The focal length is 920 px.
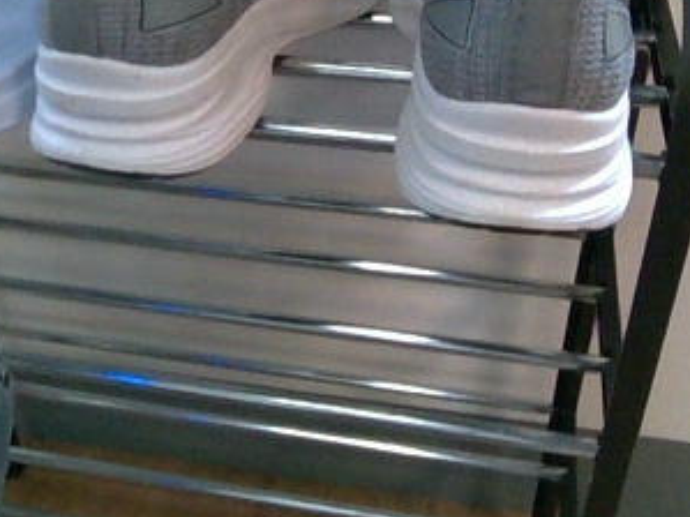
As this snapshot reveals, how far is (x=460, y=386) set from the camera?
2.576ft

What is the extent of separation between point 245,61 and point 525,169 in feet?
0.394

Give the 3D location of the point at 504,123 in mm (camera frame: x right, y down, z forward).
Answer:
(53, -45, 304)

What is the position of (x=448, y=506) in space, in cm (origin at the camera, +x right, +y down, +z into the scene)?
(9.4, 22.5, 86.4)

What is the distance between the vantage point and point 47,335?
0.794 metres

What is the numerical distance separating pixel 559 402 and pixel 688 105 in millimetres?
468

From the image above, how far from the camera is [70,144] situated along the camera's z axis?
348 mm

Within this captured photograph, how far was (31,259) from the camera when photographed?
74.3 centimetres

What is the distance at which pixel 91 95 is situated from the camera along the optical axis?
33.5cm

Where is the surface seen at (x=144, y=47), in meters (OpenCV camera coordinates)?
(-0.073, -0.077, 0.328)

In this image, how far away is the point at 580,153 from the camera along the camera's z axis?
306 millimetres

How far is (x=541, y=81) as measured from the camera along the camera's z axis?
0.295 m

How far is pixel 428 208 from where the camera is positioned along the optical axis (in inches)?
13.14

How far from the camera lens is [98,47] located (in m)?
0.329
